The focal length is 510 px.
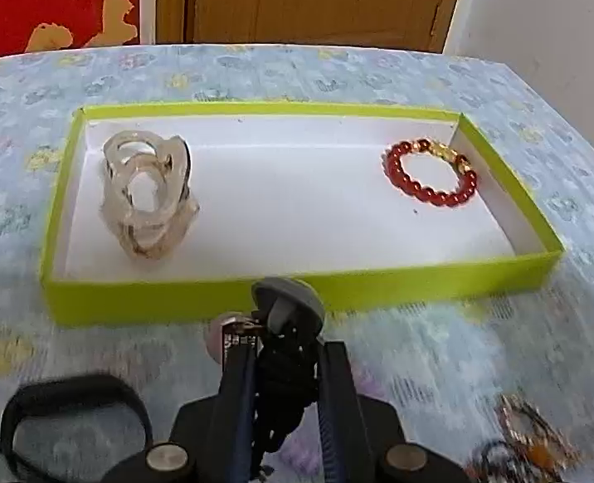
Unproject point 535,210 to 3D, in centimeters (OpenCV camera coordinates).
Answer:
(14.9, -1.9, 29.4)

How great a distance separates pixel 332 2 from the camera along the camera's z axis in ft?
3.770

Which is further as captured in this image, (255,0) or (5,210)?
(255,0)

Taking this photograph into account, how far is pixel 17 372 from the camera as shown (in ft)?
0.663

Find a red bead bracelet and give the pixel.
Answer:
(430, 173)

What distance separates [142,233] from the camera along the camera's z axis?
0.827 feet

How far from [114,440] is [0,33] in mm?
727

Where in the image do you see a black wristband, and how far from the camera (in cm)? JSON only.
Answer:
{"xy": [76, 424], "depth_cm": 19.1}

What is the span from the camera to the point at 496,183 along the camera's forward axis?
0.331 meters

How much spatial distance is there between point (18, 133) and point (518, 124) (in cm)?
43.3

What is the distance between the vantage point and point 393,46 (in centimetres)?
137.8

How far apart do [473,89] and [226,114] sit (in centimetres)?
28.2

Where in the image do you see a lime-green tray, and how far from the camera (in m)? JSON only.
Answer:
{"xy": [181, 299], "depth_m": 0.224}

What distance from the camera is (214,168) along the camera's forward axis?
1.069 feet

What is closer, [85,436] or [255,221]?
[85,436]

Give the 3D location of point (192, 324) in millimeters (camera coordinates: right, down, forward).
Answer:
(-50, 40, 239)

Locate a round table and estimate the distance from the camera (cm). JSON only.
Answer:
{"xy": [582, 171], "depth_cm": 40.5}

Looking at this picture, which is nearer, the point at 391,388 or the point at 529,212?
the point at 391,388

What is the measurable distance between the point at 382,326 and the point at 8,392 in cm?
18.3

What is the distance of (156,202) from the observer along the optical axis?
0.266m

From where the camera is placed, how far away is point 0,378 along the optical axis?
198 millimetres
